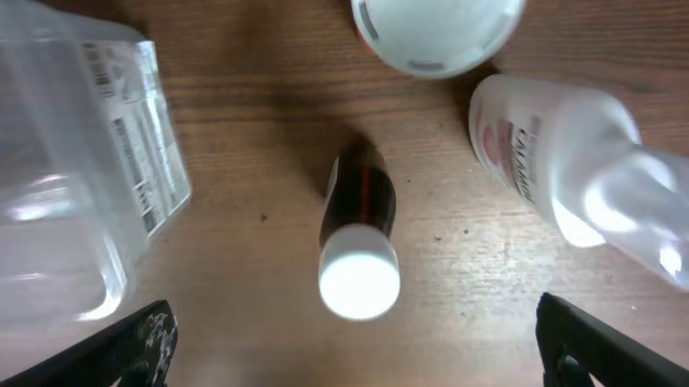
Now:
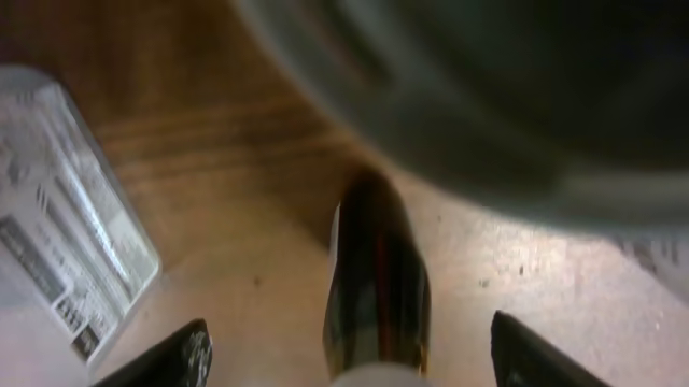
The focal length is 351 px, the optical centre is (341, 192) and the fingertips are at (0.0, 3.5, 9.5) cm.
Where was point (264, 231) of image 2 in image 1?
[276, 174]
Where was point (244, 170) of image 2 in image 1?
[270, 124]
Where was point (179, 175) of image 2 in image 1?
[219, 122]
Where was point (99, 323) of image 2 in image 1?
[156, 212]
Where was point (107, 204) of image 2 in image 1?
[167, 134]
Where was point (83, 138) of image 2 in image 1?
[159, 81]
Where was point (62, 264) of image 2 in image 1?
[143, 162]
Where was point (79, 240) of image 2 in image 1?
[151, 150]
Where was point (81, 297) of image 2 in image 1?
[149, 189]
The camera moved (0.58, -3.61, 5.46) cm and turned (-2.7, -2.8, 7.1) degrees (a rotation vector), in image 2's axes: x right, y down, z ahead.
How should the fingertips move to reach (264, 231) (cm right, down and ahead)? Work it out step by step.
Same point in image 1: (276, 174)
Lens distortion: small
With the camera's turn undone = (276, 174) rotated by (2.7, 2.8, -7.1) degrees = (291, 165)
Disparity in y = 165 - 231 = -66 px
Pixels from centre = 165 - 192 = -27 px
Depth = (focal length * move down - pixels from centre * move ahead) / disparity = (351 * (-3.61) - (-27) * 5.46) / (-66) = (-1267.11 - (-147.42)) / (-66) = -1119.69 / (-66) = 17.0 cm
Right of the camera = (x - centre x) * depth / focal length = (264 - 341) * 17.0 / 351 = -3.7 cm
Down from the camera = (y - centre y) * depth / focal length = (231 - 192) * 17.0 / 351 = 1.9 cm
Offset = (right, down, depth) - fingertips = (-3.7, 1.9, 17.0) - (0.0, 3.5, 9.5) = (-3.7, -1.6, 7.5) cm
Between the fingers? no
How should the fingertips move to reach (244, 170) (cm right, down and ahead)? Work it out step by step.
Same point in image 1: (270, 124)
Lens distortion: small
With the camera's turn undone = (270, 124) rotated by (2.7, 2.8, -7.1) degrees = (278, 116)
Disparity in y = 116 - 170 = -54 px
Pixels from centre = 116 - 192 = -76 px
Depth = (focal length * move down - pixels from centre * move ahead) / disparity = (351 * (-3.61) - (-76) * 5.46) / (-54) = (-1267.11 - (-414.96)) / (-54) = -852.15 / (-54) = 15.8 cm
Right of the camera = (x - centre x) * depth / focal length = (244 - 341) * 15.8 / 351 = -4.4 cm
Down from the camera = (y - centre y) * depth / focal length = (170 - 192) * 15.8 / 351 = -1.0 cm
Offset = (right, down, depth) - fingertips = (-4.4, -1.0, 15.8) - (0.0, 3.5, 9.5) = (-4.4, -4.5, 6.3) cm
Between the fingers? no
